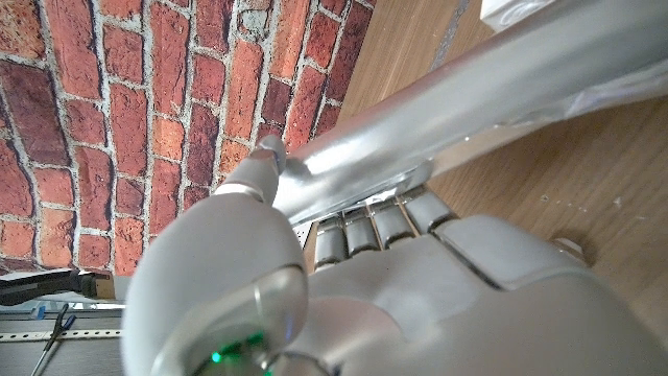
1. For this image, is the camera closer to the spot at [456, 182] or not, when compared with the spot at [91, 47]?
Yes.
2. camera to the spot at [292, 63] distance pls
50.4 centimetres.
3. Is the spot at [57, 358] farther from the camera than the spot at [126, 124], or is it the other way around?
The spot at [57, 358].
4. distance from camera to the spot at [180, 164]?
54.4 centimetres.
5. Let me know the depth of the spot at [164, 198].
56.6 centimetres.
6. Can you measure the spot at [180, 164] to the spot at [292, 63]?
33.7 centimetres.
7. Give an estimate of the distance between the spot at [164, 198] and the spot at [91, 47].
29.4 centimetres.
